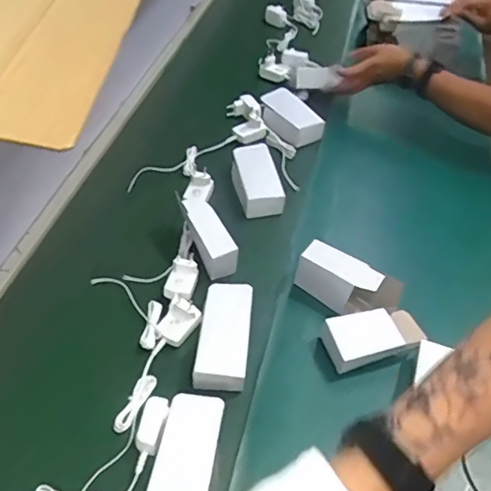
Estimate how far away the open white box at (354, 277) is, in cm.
75.4
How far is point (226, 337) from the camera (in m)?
0.677
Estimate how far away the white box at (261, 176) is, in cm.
92.4
